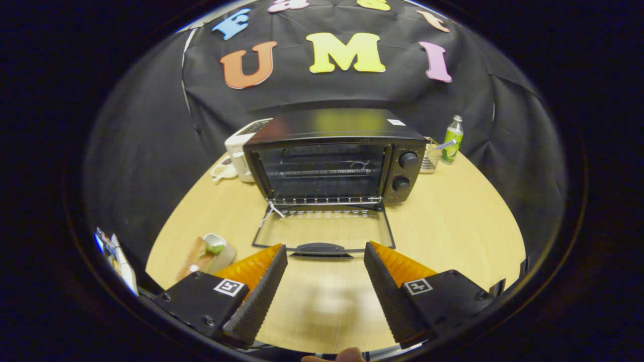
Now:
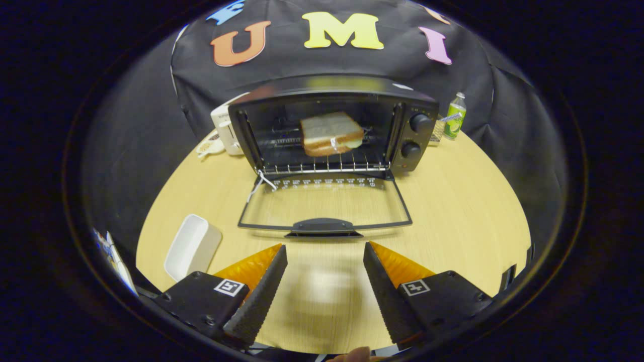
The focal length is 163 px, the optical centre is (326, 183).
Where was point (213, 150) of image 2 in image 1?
[226, 174]
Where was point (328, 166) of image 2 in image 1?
[327, 200]
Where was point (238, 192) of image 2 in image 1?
[251, 216]
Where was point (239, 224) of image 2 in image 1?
[253, 244]
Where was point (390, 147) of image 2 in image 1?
[382, 182]
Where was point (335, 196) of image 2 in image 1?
[334, 224]
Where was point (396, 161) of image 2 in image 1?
[388, 194]
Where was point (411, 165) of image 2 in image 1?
[402, 197]
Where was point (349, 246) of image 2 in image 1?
[343, 264]
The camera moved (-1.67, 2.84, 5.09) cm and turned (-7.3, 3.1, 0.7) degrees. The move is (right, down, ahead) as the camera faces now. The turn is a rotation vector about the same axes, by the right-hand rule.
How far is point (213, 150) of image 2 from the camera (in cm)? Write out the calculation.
Match in image 1: (226, 174)
Lens distortion: too large to triangulate
Depth ~ 40.9 cm
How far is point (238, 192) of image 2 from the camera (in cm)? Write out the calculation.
Match in image 1: (251, 216)
Lens distortion: too large to triangulate
Depth ~ 30.7 cm
